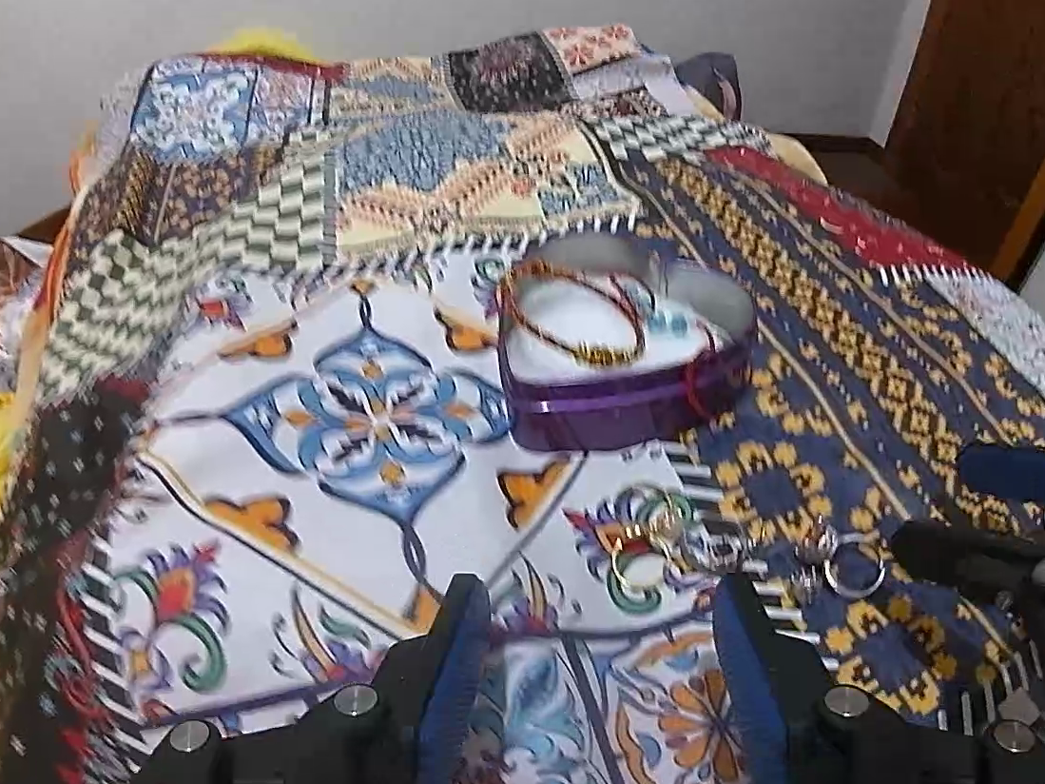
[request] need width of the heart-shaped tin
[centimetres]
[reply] 8.7 cm.
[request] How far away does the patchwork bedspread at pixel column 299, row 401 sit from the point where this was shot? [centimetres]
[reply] 19.0 cm.
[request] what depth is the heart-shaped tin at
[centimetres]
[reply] 19.1 cm.
